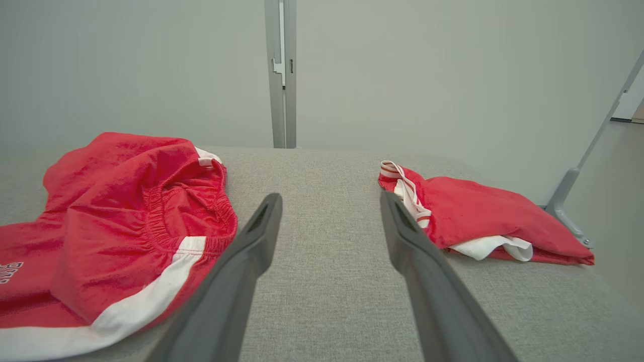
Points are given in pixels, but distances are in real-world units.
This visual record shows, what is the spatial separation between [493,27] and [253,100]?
2.232ft

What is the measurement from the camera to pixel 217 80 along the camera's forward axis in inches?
27.46

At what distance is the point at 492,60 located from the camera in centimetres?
66.3

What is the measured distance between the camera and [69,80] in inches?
27.15

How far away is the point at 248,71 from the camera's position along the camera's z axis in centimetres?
68.7

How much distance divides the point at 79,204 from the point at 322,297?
0.248 m

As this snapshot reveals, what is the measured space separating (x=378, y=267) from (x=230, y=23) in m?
0.686

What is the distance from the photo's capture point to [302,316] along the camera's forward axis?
20.3 centimetres

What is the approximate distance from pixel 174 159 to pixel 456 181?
1.308 ft

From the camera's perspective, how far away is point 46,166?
380 mm

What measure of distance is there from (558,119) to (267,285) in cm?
98.2

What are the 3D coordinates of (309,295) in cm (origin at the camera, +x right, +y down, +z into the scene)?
(-1.0, 10.2, 21.9)

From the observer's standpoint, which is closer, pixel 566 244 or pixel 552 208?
pixel 566 244

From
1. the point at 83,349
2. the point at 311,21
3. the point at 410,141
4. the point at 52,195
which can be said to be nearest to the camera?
the point at 83,349

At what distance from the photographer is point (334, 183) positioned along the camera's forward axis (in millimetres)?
376

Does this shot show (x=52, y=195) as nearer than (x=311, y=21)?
Yes

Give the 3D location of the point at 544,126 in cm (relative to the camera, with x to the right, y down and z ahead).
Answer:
(70.2, -17.0, 74.8)

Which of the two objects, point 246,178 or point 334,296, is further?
point 246,178

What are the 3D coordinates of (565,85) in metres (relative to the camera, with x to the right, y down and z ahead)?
(0.715, -0.277, 0.685)

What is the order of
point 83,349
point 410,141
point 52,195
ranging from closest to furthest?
point 83,349
point 52,195
point 410,141

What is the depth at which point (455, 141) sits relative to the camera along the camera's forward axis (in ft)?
2.580

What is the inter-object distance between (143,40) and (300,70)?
425mm

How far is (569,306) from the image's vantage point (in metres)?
0.226
